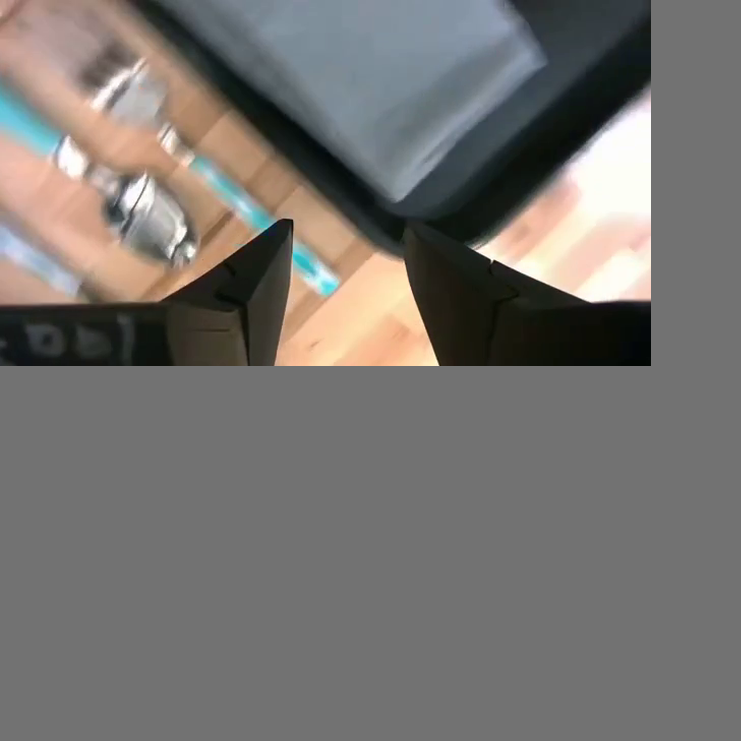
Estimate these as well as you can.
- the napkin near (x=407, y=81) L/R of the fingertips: Right
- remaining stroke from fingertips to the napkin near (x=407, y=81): 100 millimeters
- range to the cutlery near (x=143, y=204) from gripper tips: 134 millimeters
